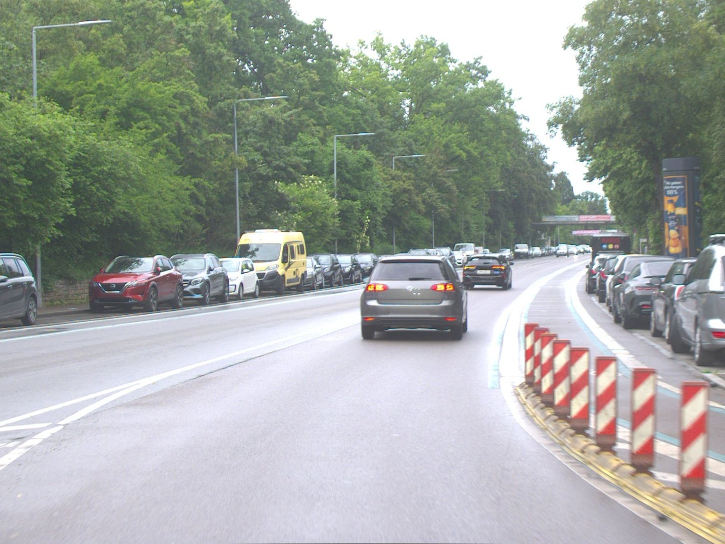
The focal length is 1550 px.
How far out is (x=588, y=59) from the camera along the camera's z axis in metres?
66.9

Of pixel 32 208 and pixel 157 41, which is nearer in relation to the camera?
pixel 32 208

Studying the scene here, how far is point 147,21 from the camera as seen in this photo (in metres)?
65.4

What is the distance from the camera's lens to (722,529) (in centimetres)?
798

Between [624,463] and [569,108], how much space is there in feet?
184

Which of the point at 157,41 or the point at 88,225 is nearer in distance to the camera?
the point at 88,225

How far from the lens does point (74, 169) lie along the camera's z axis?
40.4 m

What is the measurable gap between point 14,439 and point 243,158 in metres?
54.1

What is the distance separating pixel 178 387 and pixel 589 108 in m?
49.9

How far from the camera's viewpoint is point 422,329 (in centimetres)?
2519

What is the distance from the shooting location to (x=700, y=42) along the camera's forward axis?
64369 millimetres

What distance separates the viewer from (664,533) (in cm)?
815

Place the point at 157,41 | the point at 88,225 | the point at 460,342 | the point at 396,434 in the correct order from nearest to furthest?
the point at 396,434
the point at 460,342
the point at 88,225
the point at 157,41

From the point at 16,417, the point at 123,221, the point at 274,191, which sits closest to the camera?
the point at 16,417

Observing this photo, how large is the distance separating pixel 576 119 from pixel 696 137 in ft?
18.1

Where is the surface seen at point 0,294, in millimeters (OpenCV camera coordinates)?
(-7588, 478, 32502)

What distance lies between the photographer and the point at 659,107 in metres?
64.0

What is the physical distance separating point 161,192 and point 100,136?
4.81 metres

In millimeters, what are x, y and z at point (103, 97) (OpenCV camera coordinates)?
(-9145, -6112, 54777)

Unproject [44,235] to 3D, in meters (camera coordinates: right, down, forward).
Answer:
(-8.41, -0.98, 40.98)

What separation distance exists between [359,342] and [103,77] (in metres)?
33.1

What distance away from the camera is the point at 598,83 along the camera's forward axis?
6635 cm

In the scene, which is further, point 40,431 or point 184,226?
point 184,226
